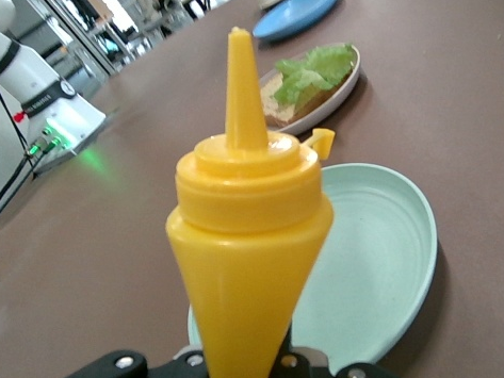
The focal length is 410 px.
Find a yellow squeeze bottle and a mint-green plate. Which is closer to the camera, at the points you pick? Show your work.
Yellow squeeze bottle: pixel (247, 227), depth ≈ 9.0 cm
Mint-green plate: pixel (367, 289), depth ≈ 27.7 cm
Comparison: 9.0 < 27.7
Closer to the camera: yellow squeeze bottle
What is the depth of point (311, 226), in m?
0.095
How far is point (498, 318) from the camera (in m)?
0.226
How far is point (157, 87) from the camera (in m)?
1.060
